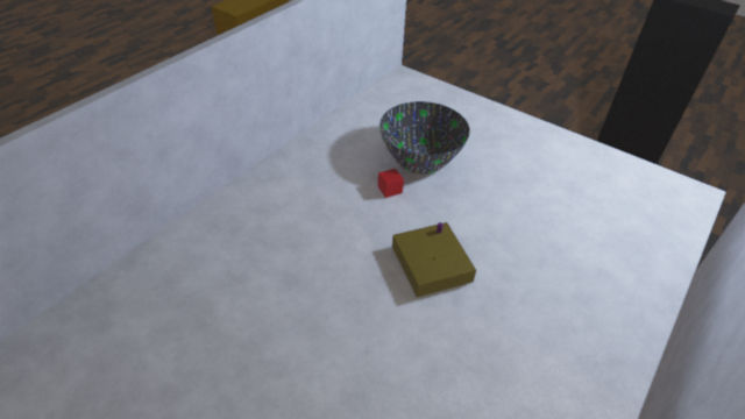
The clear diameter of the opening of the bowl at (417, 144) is 22 centimeters.
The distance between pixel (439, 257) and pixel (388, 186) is 24 centimeters.
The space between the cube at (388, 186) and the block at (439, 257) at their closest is 15 centimeters.
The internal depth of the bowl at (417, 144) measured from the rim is 10 centimeters.
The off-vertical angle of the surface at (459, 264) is 90 deg.
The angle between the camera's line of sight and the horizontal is 45 deg.
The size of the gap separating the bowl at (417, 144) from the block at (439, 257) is 17 centimeters.
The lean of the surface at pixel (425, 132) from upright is 31 deg.
